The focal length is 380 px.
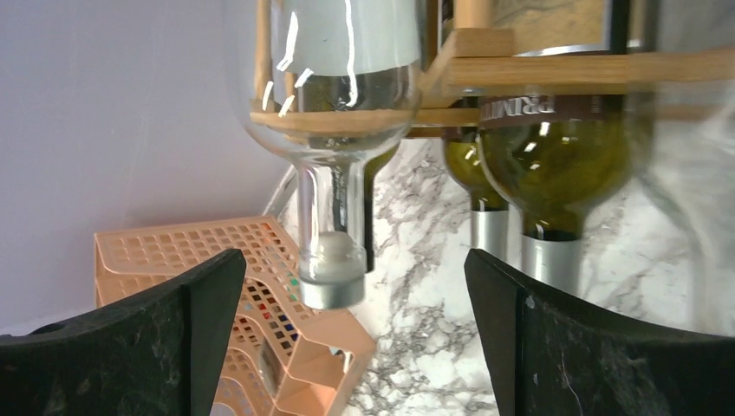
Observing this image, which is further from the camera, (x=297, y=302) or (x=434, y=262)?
(x=297, y=302)

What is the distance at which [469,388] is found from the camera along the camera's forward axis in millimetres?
415

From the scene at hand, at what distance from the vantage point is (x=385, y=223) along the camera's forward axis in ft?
1.600

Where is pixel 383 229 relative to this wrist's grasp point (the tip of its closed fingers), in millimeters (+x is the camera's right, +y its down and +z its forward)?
(23, 6, 341)

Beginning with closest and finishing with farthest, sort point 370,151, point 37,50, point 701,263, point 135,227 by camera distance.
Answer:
point 370,151
point 701,263
point 37,50
point 135,227

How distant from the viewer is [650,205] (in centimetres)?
28.1

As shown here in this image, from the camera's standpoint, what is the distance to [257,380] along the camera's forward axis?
2.227 ft

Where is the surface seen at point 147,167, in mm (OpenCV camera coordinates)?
(-291, -56, 489)

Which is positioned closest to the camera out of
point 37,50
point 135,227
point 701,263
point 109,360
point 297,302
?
point 109,360

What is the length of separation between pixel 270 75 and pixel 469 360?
371mm

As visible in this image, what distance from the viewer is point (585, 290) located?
320mm

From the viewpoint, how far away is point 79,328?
0.243 ft

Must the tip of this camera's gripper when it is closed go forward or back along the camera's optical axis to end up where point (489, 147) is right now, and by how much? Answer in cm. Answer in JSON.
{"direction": "forward", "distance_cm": 3.0}

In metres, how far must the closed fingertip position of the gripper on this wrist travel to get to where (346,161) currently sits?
0.047

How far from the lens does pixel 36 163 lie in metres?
0.408

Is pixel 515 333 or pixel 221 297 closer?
pixel 515 333

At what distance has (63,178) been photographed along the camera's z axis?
1.448 feet

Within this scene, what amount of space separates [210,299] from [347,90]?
0.314 feet

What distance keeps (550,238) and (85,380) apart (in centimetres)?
17.5

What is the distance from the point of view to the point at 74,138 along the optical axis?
1.326 feet

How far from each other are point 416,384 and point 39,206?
1.704 ft

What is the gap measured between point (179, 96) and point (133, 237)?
23.5 cm

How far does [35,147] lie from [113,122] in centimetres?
7.9

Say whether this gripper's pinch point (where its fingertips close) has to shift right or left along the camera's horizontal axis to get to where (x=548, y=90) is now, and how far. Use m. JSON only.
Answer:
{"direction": "right", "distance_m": 0.064}

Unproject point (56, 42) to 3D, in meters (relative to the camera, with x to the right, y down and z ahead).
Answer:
(-0.269, -0.145, 0.320)

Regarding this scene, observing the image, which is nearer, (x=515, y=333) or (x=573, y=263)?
(x=515, y=333)

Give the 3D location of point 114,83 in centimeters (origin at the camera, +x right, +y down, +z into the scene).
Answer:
(-25.6, -12.7, 37.4)
